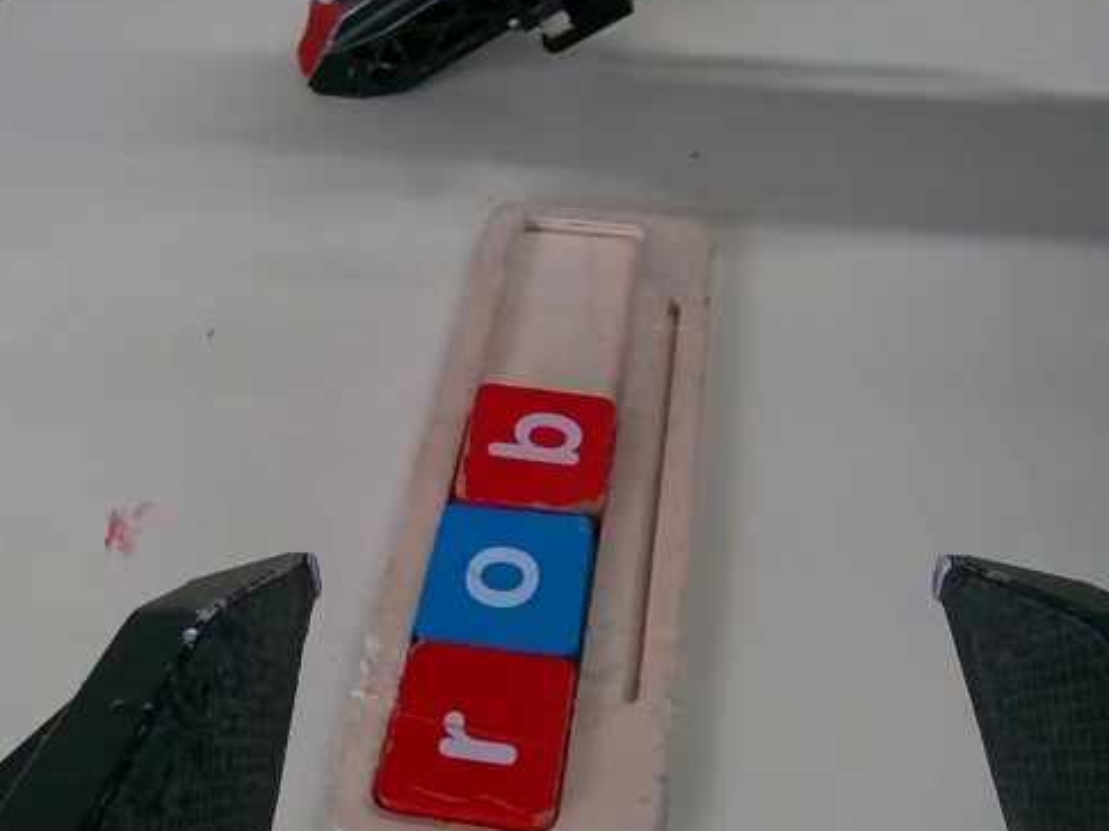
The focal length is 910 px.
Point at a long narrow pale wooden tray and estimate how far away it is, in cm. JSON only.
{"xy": [585, 300], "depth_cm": 22.9}
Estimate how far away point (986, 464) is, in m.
0.204
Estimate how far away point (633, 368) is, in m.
0.215
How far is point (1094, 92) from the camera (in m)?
0.279
